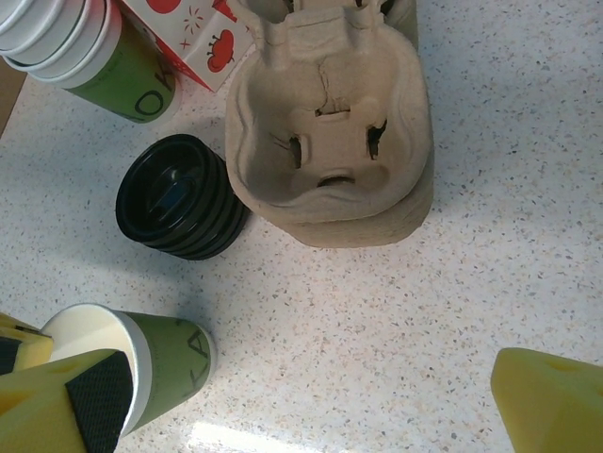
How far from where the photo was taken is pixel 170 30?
0.285m

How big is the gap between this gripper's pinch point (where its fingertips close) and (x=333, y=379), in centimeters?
20.0

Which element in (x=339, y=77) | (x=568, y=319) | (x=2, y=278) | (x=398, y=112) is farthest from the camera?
(x=2, y=278)

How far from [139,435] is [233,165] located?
0.262 m

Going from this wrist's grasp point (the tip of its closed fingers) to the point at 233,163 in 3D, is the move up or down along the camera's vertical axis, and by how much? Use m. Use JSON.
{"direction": "up", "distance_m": 0.070}

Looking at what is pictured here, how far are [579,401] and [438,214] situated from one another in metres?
0.222

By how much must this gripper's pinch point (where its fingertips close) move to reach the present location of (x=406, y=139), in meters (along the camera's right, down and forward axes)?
(0.048, -0.078, 0.083)

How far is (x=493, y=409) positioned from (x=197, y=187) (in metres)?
0.250

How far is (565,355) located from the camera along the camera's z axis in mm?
235

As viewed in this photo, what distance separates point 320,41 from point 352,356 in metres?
0.212

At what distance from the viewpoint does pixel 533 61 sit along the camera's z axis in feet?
0.908

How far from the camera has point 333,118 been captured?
229mm

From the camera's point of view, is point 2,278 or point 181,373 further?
point 2,278

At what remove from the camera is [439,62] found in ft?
0.981

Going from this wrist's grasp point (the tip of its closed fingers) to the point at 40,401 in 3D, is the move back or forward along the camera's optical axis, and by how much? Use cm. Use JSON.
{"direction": "back", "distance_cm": 2.7}

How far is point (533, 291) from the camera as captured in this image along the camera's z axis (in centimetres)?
24.8

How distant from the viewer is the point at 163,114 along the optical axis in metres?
0.361

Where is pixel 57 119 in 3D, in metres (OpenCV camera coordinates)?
(-0.286, -0.129, 0.425)

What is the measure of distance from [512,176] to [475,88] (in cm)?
7.6

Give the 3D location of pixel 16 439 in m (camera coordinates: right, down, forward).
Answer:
(-0.047, 0.034, 0.060)

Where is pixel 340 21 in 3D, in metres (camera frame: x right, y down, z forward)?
(0.020, -0.110, 0.193)

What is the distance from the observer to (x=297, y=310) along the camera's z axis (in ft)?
0.967

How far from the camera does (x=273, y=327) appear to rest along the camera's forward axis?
29.8cm

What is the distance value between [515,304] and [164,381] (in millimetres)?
236

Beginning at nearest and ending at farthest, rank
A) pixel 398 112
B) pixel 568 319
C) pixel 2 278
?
pixel 398 112 < pixel 568 319 < pixel 2 278
